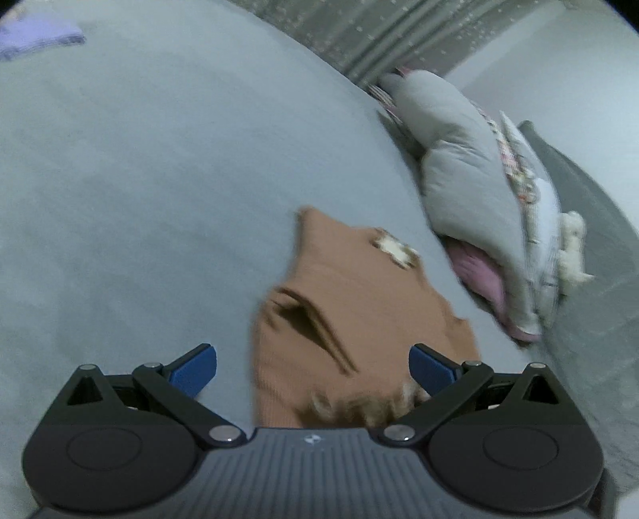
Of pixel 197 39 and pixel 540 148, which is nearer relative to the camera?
pixel 197 39

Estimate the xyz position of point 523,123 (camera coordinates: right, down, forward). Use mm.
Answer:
(1197, -859, 1207)

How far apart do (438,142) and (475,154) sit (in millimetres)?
130

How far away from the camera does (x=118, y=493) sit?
3.4cm

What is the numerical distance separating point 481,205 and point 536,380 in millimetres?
630

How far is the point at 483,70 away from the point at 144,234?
2.729m

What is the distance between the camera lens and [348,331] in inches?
10.20

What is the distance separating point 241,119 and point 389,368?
1.167ft

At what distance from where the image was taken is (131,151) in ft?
0.693

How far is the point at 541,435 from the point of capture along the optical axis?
0.148ft

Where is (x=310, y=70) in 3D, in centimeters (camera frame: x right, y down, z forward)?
(-1.0, -64.6, 78.0)

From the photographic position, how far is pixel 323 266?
276 mm

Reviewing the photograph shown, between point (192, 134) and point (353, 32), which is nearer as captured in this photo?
point (192, 134)

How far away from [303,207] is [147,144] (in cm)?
18.8

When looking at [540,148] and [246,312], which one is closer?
[246,312]

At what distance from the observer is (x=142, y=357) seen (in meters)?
0.150

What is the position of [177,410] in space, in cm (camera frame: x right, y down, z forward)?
(-3.6, 3.6, 6.7)

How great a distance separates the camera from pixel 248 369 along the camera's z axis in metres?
0.194

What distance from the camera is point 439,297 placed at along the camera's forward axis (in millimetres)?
450

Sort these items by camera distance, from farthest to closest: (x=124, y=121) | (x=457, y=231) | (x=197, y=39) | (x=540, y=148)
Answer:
1. (x=540, y=148)
2. (x=457, y=231)
3. (x=197, y=39)
4. (x=124, y=121)

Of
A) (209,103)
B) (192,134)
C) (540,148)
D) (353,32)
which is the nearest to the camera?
(192,134)

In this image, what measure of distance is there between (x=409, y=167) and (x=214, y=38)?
0.663m

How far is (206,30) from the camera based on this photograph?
1.572 ft
